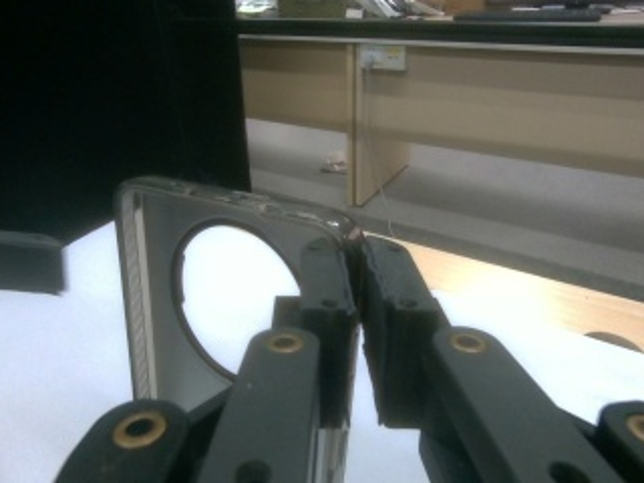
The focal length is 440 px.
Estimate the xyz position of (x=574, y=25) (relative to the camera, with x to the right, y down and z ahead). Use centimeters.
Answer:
(53.1, -45.6, 92.8)

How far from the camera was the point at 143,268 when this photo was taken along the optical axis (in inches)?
5.56

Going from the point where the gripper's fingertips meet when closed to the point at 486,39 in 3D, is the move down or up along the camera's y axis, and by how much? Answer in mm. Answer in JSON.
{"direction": "up", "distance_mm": 480}

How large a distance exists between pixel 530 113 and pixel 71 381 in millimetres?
1530

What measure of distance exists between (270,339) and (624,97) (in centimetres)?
161.6

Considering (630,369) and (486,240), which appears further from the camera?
(486,240)

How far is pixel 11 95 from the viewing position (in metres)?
1.027

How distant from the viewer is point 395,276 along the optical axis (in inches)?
3.43

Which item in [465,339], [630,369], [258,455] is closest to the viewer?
[258,455]

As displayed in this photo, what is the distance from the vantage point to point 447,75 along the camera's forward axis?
4.955 ft

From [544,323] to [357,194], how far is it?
159.8 cm

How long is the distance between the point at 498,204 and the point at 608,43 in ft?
3.610

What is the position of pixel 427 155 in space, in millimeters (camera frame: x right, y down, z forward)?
(588, -478, 2460)

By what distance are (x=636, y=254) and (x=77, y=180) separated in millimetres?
1904

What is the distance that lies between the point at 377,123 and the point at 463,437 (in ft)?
5.802

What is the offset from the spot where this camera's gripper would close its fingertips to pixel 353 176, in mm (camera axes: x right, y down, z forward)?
(127, -288, 1776)

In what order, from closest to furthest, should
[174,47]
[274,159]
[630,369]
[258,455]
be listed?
[258,455], [630,369], [174,47], [274,159]

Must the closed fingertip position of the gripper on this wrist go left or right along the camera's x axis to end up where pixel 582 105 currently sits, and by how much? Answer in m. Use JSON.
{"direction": "right", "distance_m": 0.810}

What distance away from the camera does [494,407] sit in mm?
54

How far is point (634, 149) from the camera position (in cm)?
137.7

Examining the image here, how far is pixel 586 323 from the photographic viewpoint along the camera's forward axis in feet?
1.253

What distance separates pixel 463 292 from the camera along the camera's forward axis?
427 millimetres

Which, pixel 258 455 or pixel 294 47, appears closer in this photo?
pixel 258 455

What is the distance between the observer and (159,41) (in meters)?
1.344

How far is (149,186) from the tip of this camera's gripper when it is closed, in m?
0.078

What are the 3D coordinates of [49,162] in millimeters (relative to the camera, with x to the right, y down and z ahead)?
(-735, -215, 1152)

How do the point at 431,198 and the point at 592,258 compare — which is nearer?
the point at 592,258
